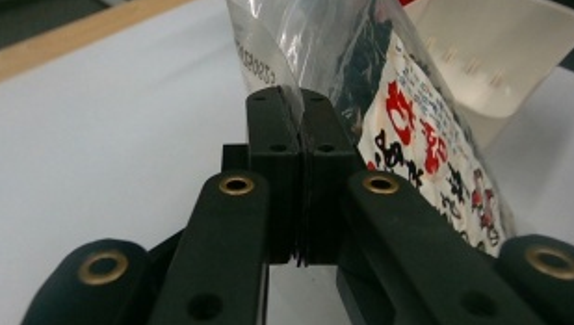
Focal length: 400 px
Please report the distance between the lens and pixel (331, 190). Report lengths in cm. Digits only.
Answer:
8.8
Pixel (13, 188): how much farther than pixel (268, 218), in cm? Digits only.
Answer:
19.8
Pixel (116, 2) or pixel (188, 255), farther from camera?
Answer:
pixel (116, 2)
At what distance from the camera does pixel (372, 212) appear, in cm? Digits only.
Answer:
7.0
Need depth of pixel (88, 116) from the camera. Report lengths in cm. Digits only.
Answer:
32.3
